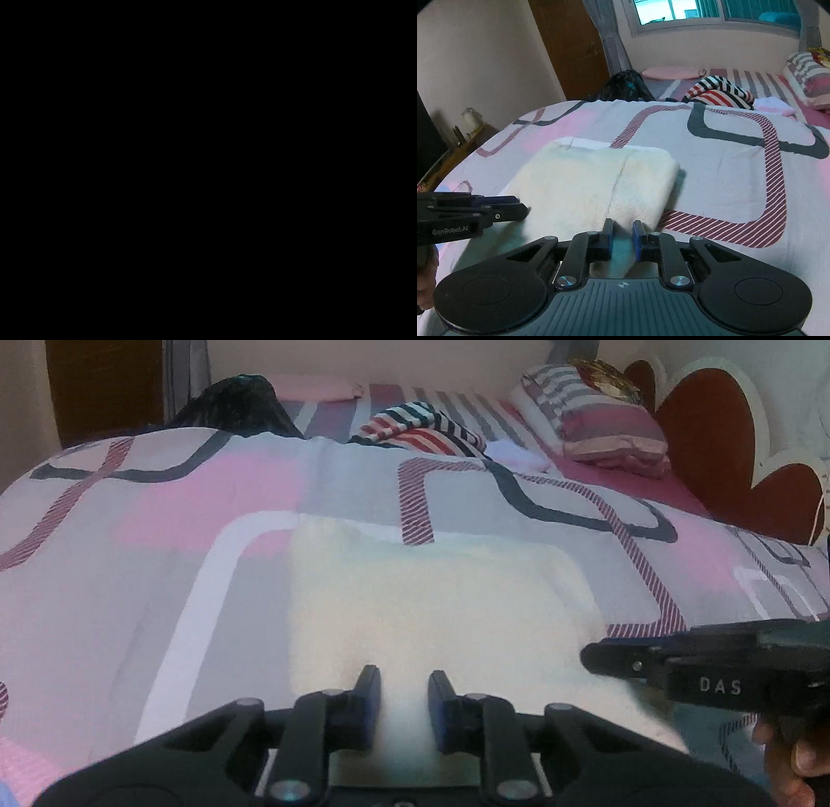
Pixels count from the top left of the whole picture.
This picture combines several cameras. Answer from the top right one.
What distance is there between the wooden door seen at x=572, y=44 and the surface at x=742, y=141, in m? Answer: 2.109 m.
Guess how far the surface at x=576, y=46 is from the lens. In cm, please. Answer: 164.2 cm.
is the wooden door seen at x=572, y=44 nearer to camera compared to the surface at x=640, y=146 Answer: No.
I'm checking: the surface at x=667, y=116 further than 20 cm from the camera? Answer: Yes.
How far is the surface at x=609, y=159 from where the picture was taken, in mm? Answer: 179 mm.
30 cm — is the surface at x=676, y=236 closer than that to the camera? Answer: Yes.
